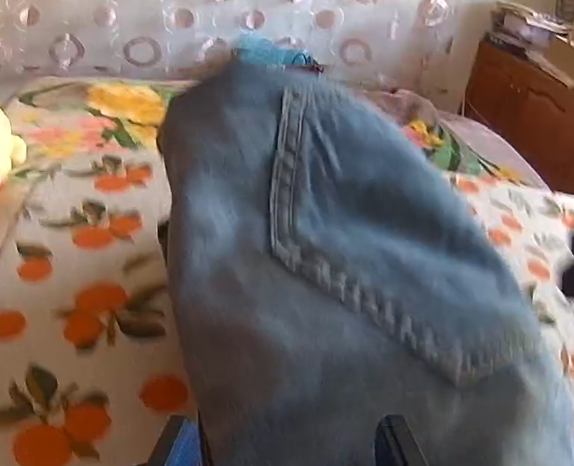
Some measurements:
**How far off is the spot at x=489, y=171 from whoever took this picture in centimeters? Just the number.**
111.5

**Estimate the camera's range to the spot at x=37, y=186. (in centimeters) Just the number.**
28.7

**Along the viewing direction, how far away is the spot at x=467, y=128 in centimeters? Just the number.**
137.1

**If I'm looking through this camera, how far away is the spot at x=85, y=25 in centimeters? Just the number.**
160.4

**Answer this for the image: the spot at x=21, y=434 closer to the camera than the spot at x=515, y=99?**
Yes

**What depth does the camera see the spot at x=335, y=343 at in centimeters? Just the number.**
13.6

